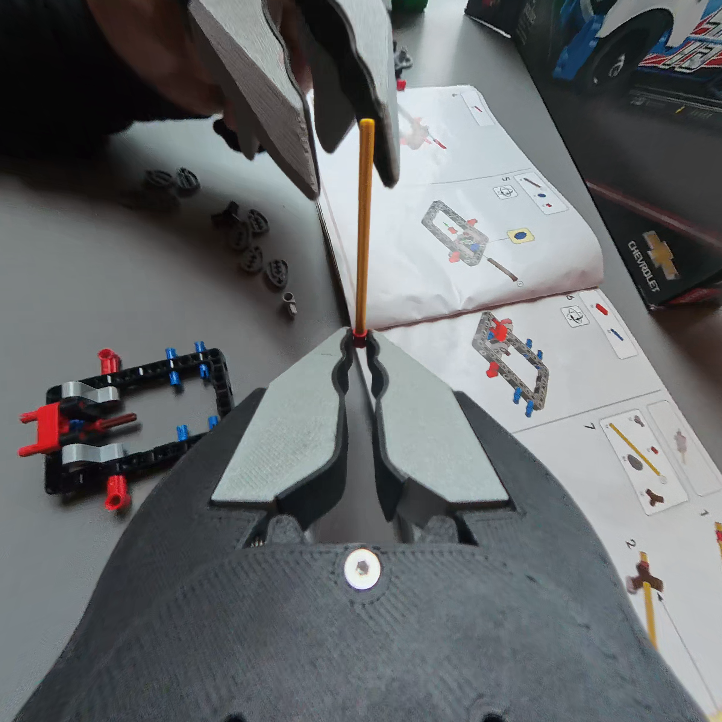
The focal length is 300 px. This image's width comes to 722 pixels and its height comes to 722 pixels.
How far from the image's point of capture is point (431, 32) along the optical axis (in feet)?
1.162

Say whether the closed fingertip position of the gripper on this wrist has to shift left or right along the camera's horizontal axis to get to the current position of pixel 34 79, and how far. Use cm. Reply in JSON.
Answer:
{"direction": "left", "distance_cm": 20.4}

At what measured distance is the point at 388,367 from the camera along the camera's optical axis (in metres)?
0.106

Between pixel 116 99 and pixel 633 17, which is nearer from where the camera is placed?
pixel 116 99

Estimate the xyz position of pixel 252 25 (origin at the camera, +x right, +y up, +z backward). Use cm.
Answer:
(-3.5, 10.8, -9.8)

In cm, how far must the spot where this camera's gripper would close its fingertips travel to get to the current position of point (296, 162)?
7.6

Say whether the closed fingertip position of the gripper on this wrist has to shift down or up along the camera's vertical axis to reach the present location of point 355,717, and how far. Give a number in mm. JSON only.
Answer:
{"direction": "down", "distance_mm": 57}

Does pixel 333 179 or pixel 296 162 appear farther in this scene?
pixel 333 179

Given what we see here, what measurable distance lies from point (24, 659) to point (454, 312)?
0.891ft

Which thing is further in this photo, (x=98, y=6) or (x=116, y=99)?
(x=116, y=99)

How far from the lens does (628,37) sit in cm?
23.5

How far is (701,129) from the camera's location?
0.636 ft

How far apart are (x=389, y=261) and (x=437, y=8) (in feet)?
1.346

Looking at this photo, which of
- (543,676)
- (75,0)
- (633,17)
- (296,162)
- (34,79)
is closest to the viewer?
(543,676)

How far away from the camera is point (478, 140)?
0.284 m

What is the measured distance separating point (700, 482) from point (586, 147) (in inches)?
11.06

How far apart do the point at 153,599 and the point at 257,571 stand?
0.057 ft

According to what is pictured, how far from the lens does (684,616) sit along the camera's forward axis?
0.502 ft

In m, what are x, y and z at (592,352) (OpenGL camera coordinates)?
(0.157, 0.005, -0.205)

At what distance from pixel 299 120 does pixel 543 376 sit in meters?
0.190

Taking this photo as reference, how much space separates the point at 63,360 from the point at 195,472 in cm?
17.6

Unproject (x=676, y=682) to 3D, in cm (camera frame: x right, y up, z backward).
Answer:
(4.3, -4.4, -4.2)

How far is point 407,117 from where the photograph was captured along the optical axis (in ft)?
0.954

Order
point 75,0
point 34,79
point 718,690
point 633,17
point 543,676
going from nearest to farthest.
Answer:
1. point 543,676
2. point 718,690
3. point 75,0
4. point 34,79
5. point 633,17

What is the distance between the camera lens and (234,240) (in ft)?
0.708

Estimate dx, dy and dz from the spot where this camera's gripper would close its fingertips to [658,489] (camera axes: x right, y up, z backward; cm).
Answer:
(17.3, -8.9, -2.3)

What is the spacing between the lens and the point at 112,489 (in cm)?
14.7
